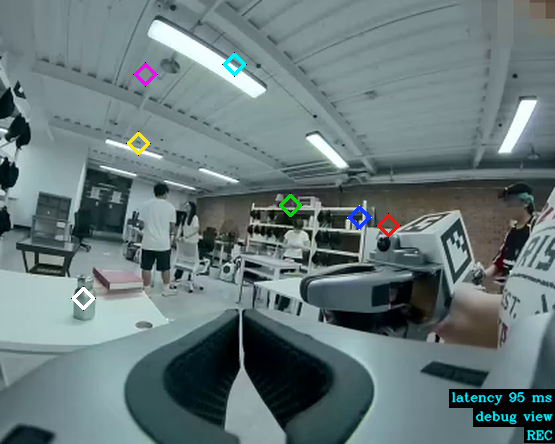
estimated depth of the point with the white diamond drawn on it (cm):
43
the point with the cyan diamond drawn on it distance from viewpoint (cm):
143
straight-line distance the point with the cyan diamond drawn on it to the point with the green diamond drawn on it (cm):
369
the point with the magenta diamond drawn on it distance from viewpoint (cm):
180
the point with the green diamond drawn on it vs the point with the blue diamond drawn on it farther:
point with the green diamond drawn on it
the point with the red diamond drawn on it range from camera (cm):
391
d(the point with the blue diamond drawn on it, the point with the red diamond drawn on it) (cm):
61
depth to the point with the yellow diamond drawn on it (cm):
379
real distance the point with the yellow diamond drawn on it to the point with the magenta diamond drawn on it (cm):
255
